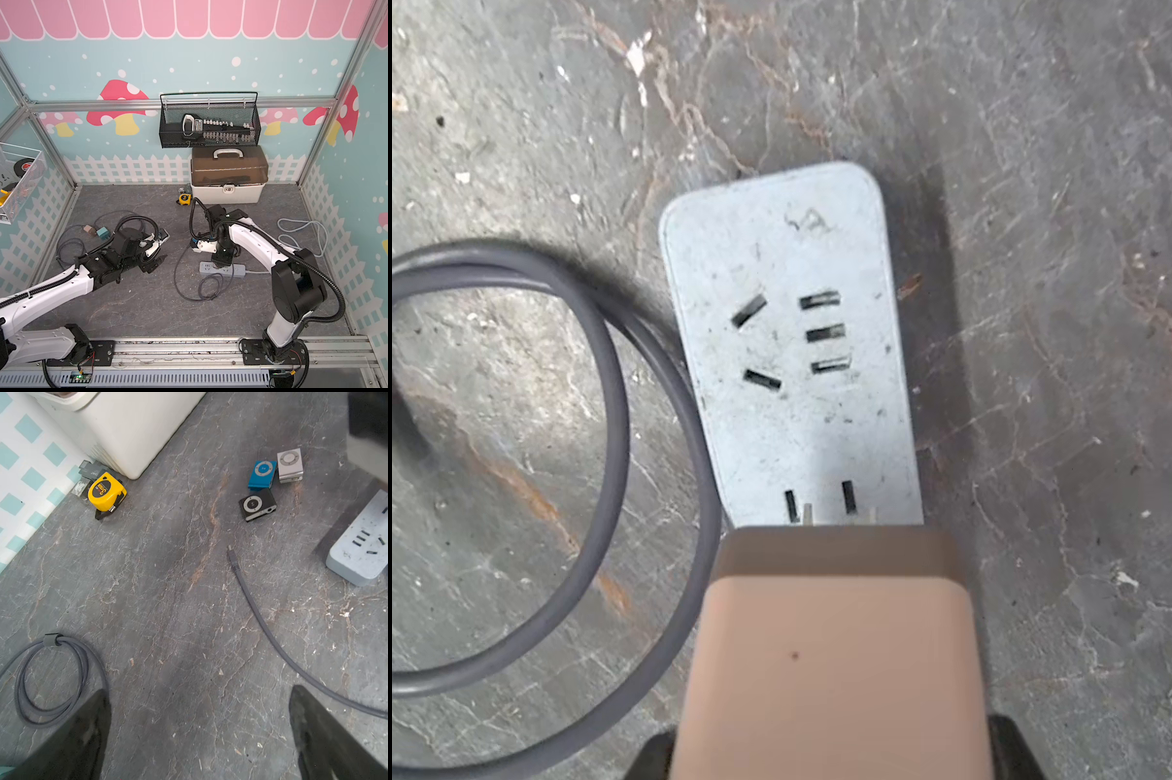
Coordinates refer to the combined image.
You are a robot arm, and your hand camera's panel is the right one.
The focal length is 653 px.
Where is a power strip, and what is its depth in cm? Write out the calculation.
Pixel: (793, 324)
Opposite edges: (689, 371), (901, 339)
Apparent size = √((901 - 689)² + (371 - 339)²) = 214 px
Physical size ≈ 4.4 cm
Distance from the camera = focal length × physical size / apparent size = 653 × 4.4 / 214 = 13.4 cm
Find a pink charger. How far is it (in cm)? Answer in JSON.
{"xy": [828, 687], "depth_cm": 8.5}
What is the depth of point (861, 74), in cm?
14.0
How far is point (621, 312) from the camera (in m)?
0.155
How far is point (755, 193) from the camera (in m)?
0.123
